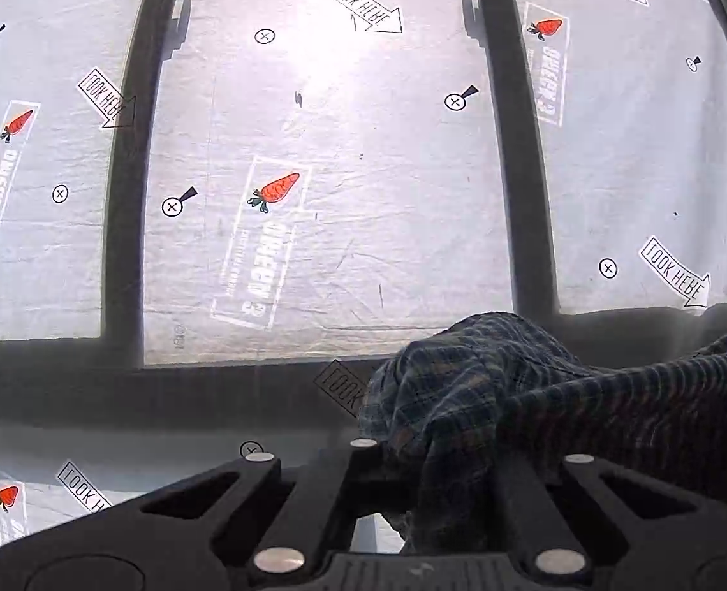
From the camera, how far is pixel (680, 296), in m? Roughly 0.620 m
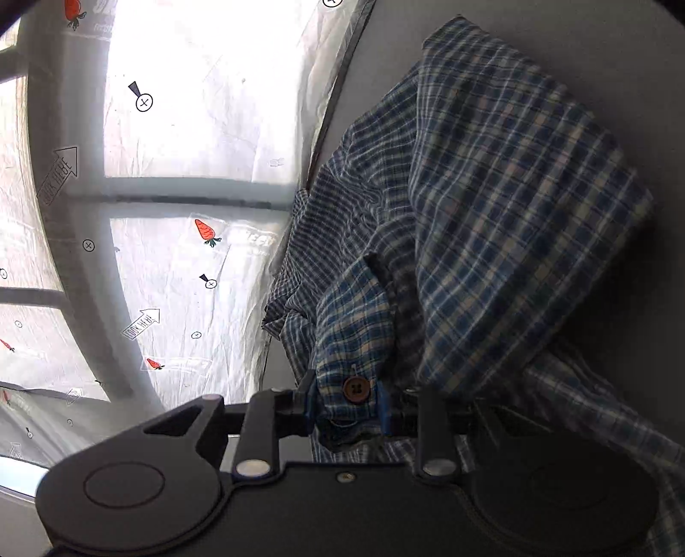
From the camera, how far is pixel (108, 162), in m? Roughly 0.364 m
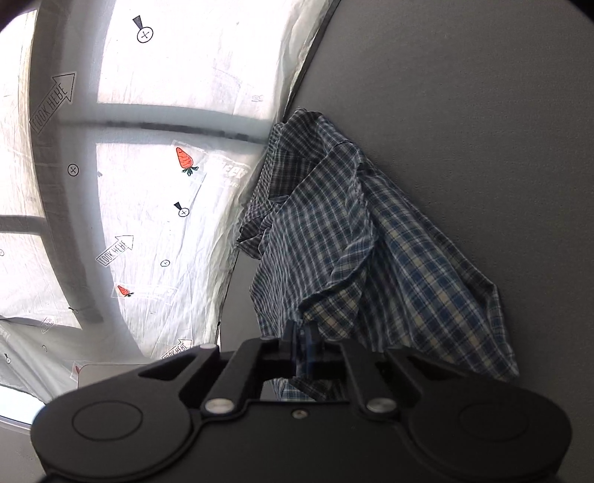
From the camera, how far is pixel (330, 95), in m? Roughly 0.324 m
